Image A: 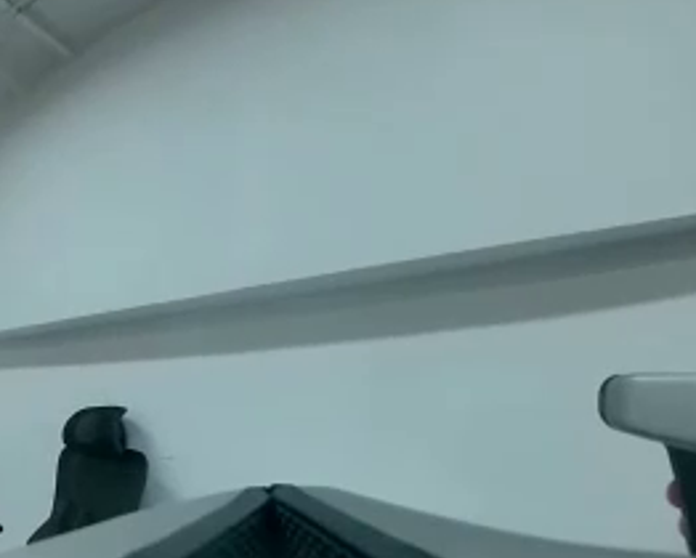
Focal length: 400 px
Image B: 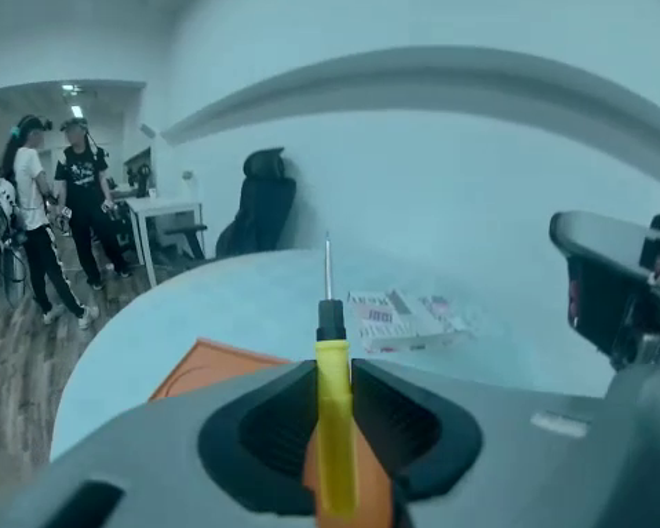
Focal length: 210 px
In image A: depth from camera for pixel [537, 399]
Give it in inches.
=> ~37.9 inches
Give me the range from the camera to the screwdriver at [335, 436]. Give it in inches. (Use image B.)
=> ~4.0 inches
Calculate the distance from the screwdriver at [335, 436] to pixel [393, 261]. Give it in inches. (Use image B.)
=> ~31.0 inches
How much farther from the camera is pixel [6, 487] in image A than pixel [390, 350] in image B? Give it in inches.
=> 35.0 inches
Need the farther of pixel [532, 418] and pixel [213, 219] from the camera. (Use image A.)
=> pixel [213, 219]
